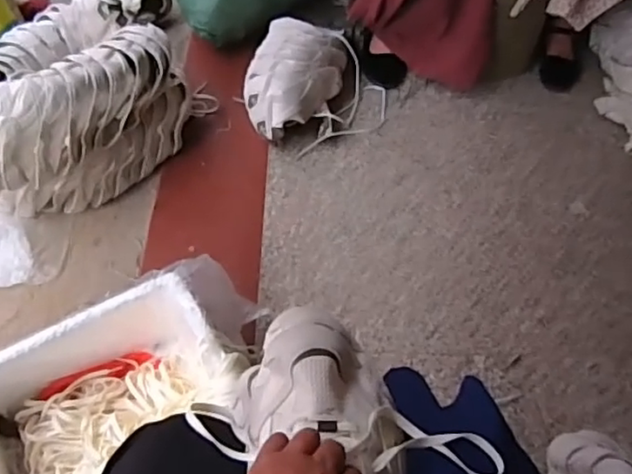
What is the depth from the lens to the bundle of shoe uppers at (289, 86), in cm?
130.6
